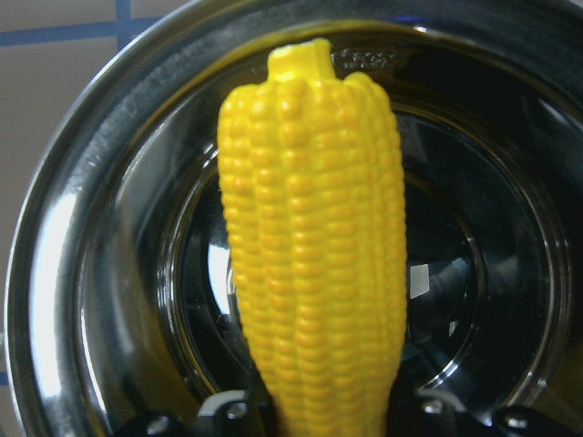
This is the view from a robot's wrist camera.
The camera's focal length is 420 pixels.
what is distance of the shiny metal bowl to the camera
18.3 centimeters.
